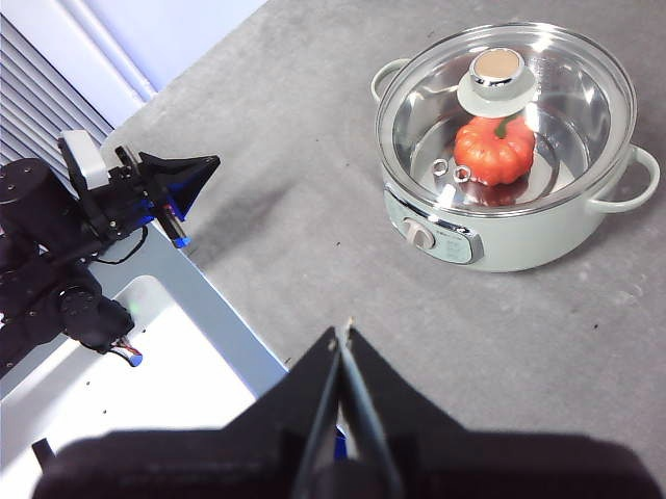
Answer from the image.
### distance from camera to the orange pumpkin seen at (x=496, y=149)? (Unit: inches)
Roughly 18.8 in from the viewpoint.

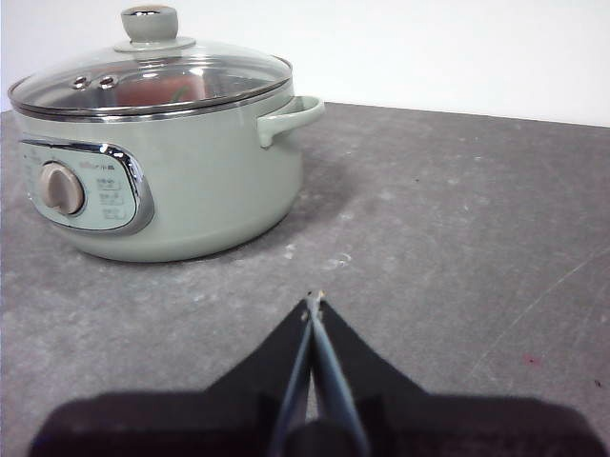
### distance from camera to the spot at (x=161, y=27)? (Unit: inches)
Roughly 14.3 in from the viewpoint.

